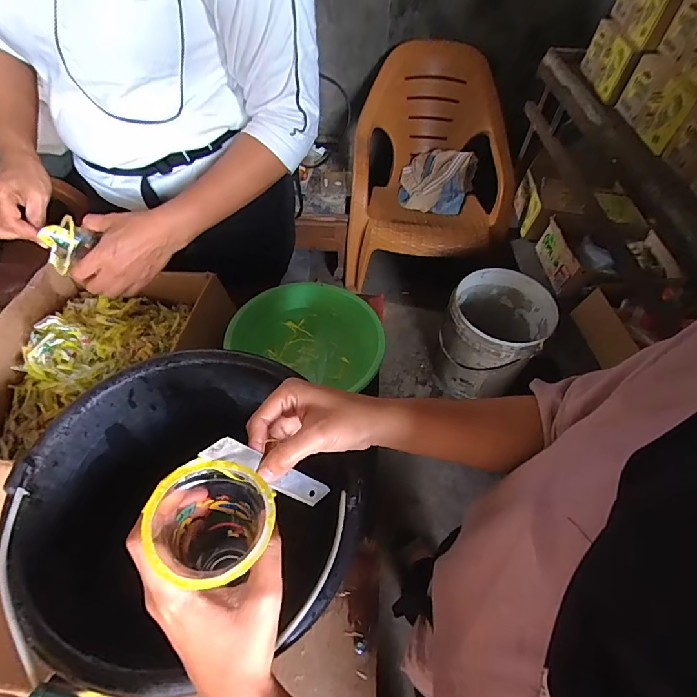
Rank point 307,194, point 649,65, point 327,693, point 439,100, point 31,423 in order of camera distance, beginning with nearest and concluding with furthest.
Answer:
point 327,693 → point 31,423 → point 649,65 → point 307,194 → point 439,100

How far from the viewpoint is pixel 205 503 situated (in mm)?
284

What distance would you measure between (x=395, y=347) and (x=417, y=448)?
1.249 meters

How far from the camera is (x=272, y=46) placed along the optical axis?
18.92 inches

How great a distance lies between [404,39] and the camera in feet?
5.452

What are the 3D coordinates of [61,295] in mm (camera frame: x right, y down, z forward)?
(-453, -84, 661)

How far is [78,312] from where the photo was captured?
653 millimetres

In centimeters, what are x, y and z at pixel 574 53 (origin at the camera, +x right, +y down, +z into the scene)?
(79.6, -104.0, 147.7)

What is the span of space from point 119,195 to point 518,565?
2.204ft

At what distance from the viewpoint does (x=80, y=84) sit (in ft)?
1.585

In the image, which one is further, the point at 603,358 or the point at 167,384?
the point at 603,358

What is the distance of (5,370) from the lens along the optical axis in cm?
57.4

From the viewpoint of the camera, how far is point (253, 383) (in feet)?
1.411

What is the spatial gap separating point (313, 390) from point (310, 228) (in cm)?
131.5

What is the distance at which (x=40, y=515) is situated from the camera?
0.348m

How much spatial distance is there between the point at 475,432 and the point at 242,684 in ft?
0.775

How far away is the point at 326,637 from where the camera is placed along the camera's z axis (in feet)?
1.555

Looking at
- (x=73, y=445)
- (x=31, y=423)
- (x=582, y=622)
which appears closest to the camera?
(x=582, y=622)

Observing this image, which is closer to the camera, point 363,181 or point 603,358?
point 603,358

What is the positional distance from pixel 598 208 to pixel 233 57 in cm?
135.8

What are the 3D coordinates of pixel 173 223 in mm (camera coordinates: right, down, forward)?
(-221, -157, 528)

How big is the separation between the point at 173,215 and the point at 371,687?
589 mm

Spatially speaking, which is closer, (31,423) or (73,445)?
(73,445)
